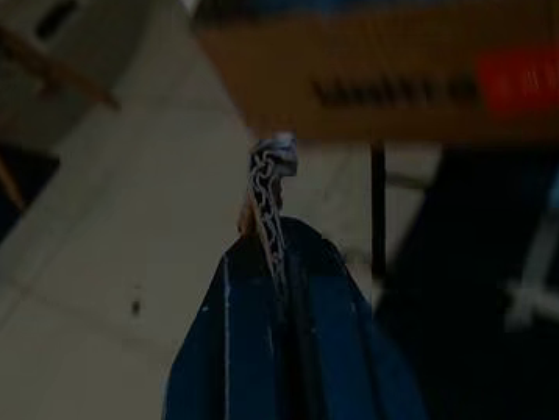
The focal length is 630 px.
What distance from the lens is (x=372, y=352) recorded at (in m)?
0.08

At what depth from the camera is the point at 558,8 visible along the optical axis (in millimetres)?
366

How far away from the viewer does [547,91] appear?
0.42 m

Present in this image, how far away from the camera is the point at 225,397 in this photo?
0.235 ft

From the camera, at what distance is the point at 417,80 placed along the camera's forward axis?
0.44 meters

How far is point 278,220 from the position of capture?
0.317 feet

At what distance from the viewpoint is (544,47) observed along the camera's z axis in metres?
0.39

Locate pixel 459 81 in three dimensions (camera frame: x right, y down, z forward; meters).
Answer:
(0.122, -0.087, 0.435)

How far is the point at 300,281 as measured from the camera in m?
0.09

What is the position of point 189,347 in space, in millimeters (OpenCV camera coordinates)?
(-11, 17, 79)

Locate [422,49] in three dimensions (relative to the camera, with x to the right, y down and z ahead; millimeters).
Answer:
(94, -107, 420)

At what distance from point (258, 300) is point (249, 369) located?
0.01 m

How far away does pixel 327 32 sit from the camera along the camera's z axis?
1.409ft
